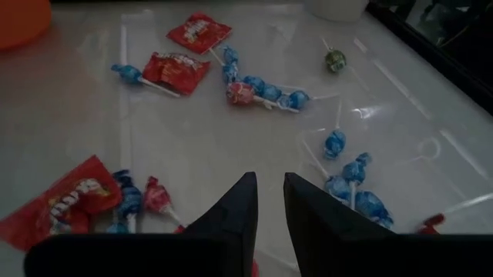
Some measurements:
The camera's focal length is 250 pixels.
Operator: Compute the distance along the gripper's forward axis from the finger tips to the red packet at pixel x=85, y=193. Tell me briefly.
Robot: Close to 2.6 in.
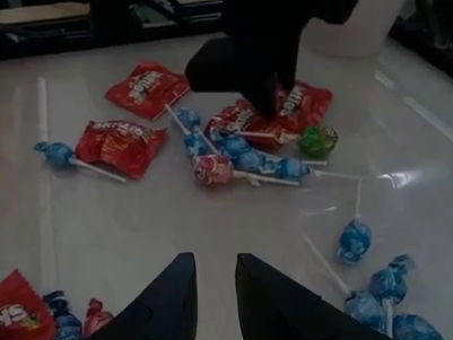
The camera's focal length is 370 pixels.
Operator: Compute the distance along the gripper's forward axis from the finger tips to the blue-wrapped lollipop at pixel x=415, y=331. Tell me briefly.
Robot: Close to 2.9 in.
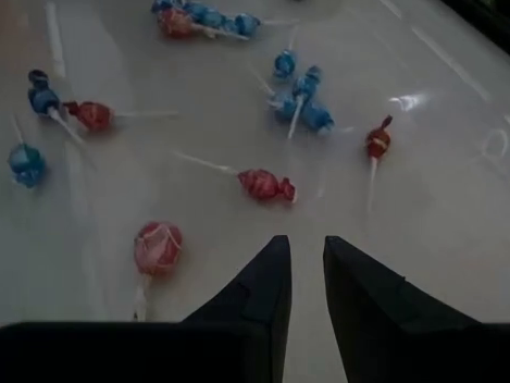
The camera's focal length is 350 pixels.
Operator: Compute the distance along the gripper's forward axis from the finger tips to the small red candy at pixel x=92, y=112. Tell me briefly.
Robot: Close to 6.8 in.
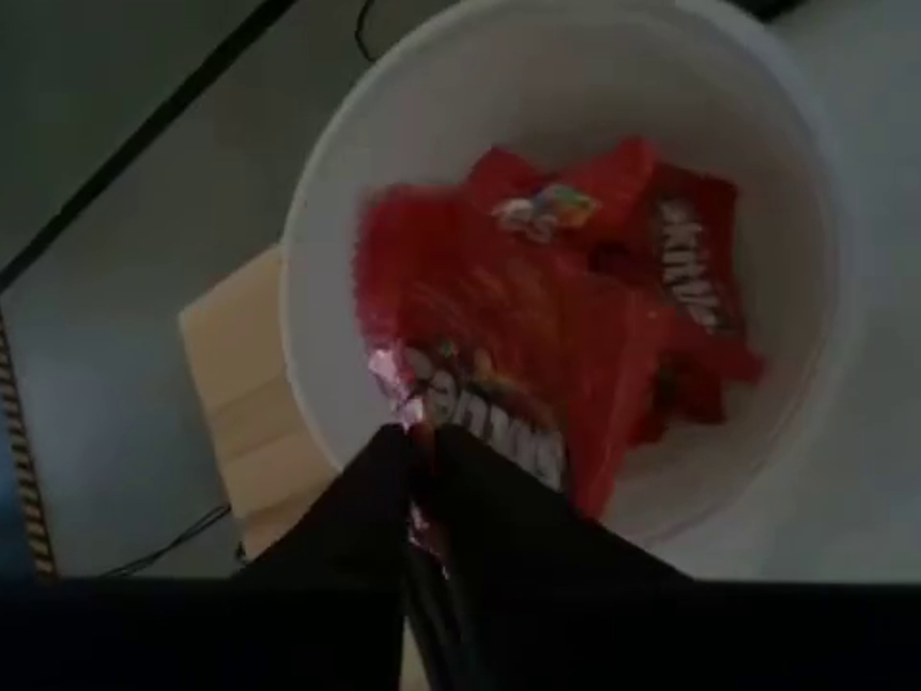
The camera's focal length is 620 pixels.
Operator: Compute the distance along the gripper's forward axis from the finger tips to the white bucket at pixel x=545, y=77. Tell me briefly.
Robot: Close to 3.5 in.
